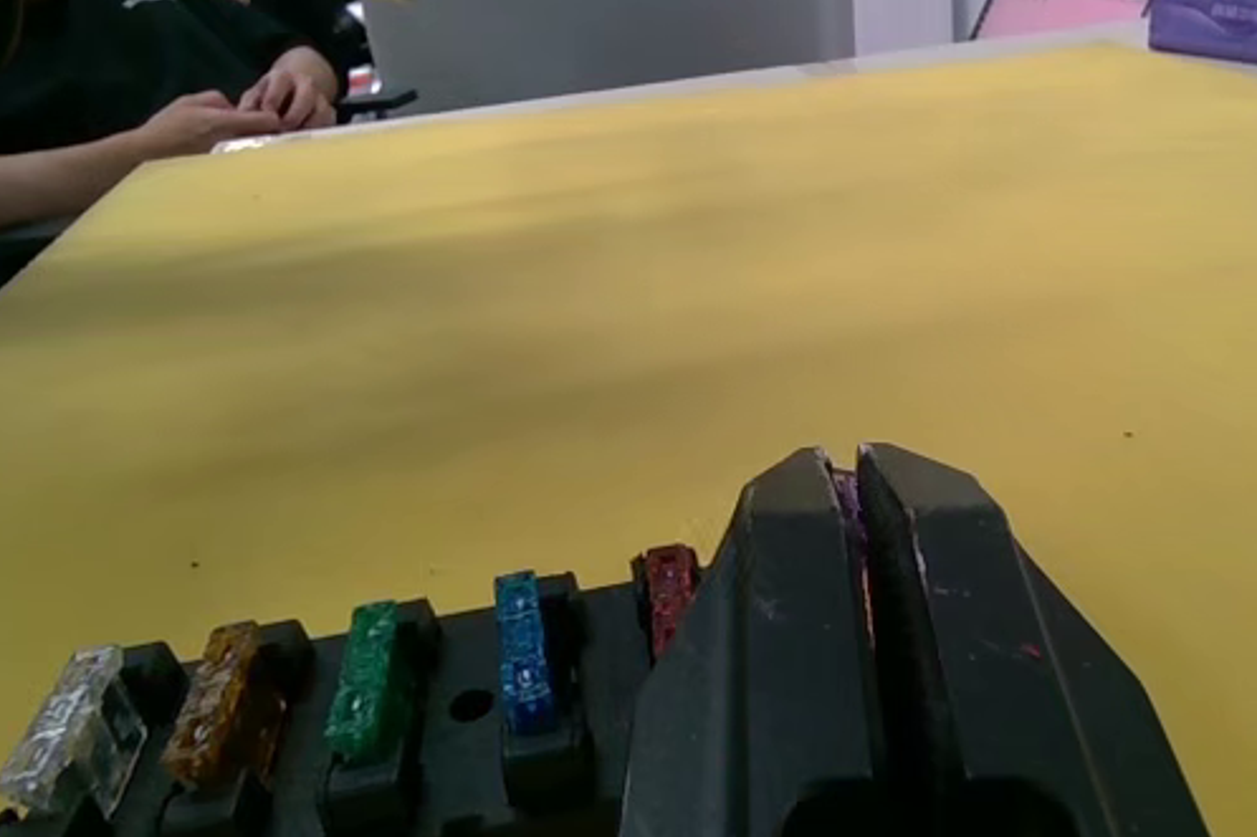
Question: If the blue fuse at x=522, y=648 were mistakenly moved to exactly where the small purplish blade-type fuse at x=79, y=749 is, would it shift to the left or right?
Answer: left

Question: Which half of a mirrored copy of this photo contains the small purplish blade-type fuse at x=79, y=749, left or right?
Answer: right

